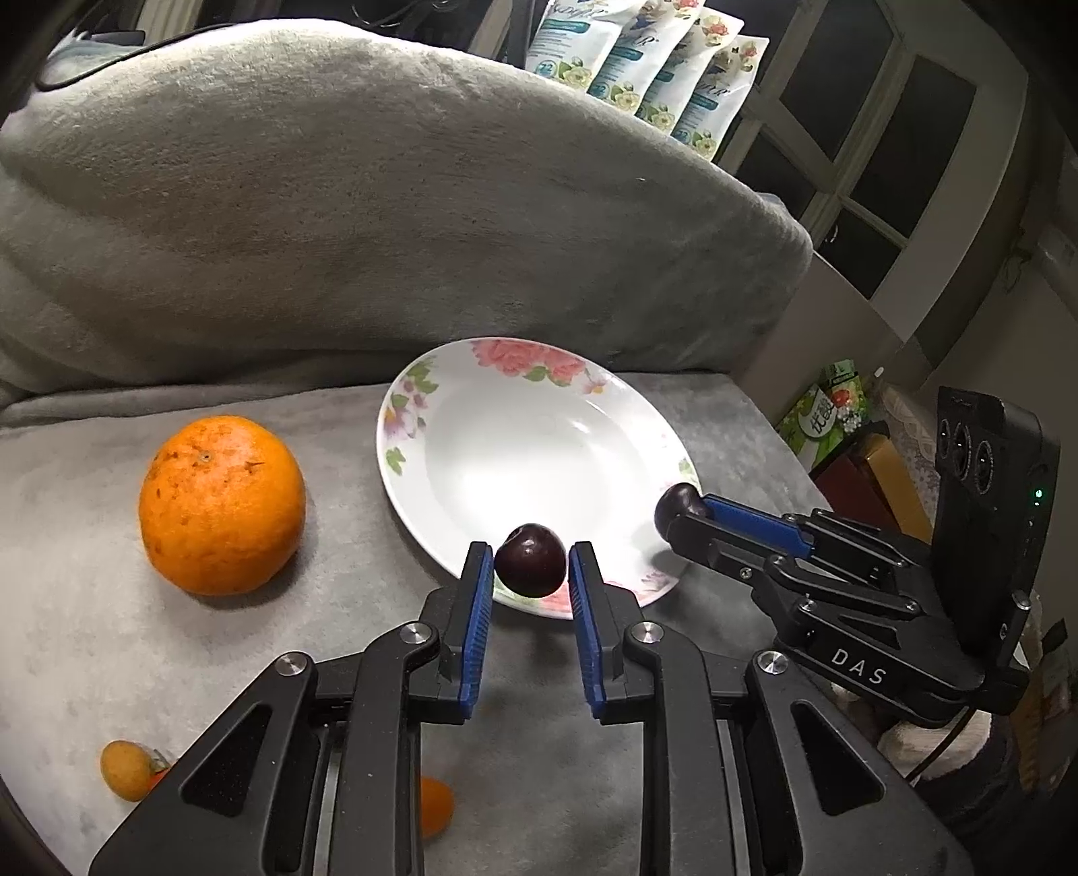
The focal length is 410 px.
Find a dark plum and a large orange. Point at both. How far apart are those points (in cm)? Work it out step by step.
Dark plum: pixel (531, 557), depth: about 11.9 cm
Large orange: pixel (221, 504), depth: about 10.8 cm
Offset across the image: about 10.3 cm
Depth offset = 11.9 - 10.8 = 1.1 cm
Distance = sqrt(offset across the image^2 + depth offset^2) = sqrt(10.3^2 + 1.1^2) = 10.4 cm
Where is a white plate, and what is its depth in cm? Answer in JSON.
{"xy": [539, 439], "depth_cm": 24.8}
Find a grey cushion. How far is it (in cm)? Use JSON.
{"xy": [378, 201], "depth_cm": 14.9}
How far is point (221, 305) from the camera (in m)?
0.15
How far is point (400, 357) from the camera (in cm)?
23.6
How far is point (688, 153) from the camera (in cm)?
20.8
